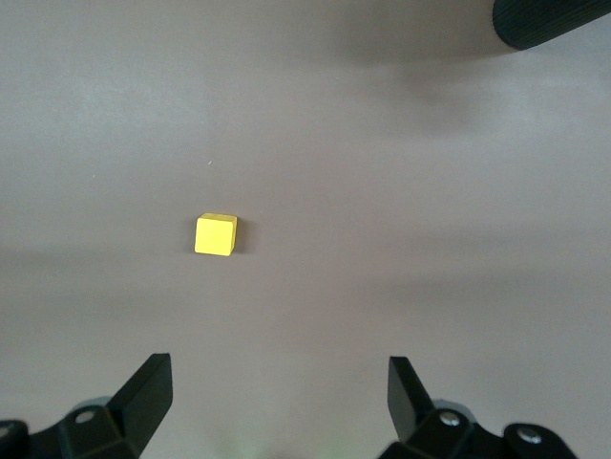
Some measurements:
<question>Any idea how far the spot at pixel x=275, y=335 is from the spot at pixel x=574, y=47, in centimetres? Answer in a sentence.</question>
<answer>A straight line from the spot at pixel x=275, y=335 to the spot at pixel x=574, y=47 would be 61.5 centimetres long.</answer>
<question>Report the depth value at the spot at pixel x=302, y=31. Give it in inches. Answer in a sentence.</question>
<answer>The spot at pixel x=302, y=31 is at a depth of 20.0 inches.</answer>
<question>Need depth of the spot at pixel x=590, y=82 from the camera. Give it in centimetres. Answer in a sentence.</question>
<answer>The camera sees the spot at pixel x=590, y=82 at a depth of 53.1 centimetres.</answer>
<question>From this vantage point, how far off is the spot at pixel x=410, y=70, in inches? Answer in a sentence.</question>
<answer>Along the camera's viewing axis, the spot at pixel x=410, y=70 is 20.5 inches out.</answer>
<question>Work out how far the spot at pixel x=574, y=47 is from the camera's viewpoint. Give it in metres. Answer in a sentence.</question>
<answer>The spot at pixel x=574, y=47 is at a depth of 0.521 metres.</answer>
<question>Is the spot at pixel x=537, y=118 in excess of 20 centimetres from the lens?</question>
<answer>yep</answer>
